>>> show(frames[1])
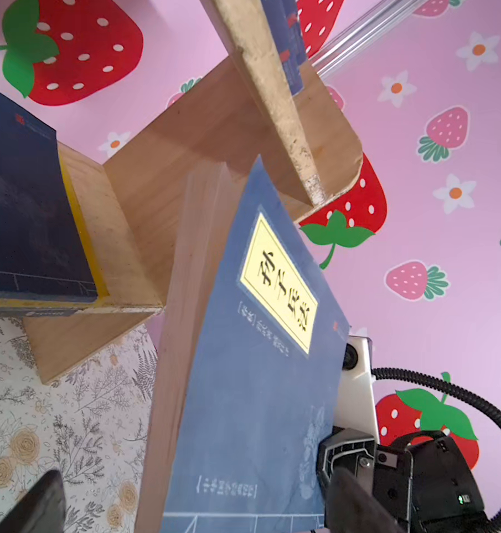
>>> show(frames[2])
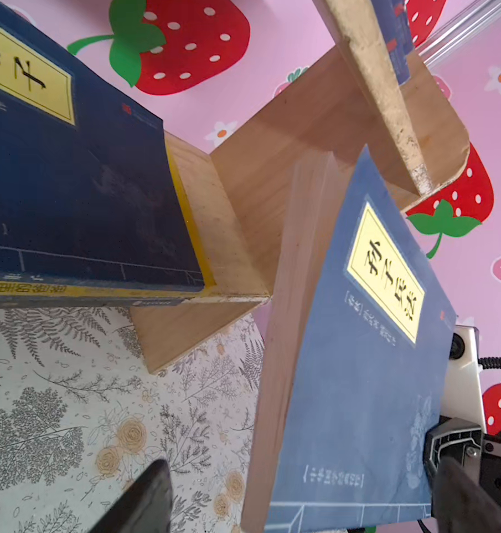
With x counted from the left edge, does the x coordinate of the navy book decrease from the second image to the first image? Yes.
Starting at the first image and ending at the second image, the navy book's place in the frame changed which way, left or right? Right.
